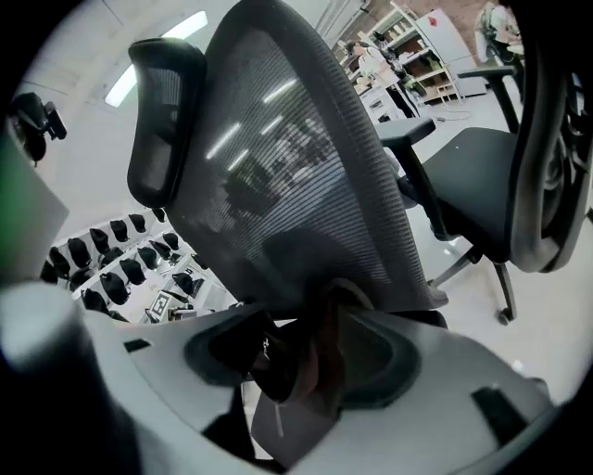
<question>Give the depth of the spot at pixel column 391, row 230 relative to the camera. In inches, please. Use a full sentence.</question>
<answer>Along the camera's viewing axis, the spot at pixel column 391, row 230 is 5.0 inches out.</answer>
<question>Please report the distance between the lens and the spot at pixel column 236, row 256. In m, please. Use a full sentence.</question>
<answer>Measured from the camera, the spot at pixel column 236, row 256 is 0.262 meters away.</answer>
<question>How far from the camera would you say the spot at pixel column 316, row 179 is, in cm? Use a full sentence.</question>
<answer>In this image, the depth of the spot at pixel column 316, row 179 is roughly 13.5 centimeters.</answer>
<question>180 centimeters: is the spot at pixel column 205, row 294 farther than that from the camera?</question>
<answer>Nope.</answer>
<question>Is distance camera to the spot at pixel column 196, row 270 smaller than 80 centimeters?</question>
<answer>Nope.</answer>
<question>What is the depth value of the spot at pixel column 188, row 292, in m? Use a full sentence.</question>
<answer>The spot at pixel column 188, row 292 sits 1.090 meters from the camera.</answer>
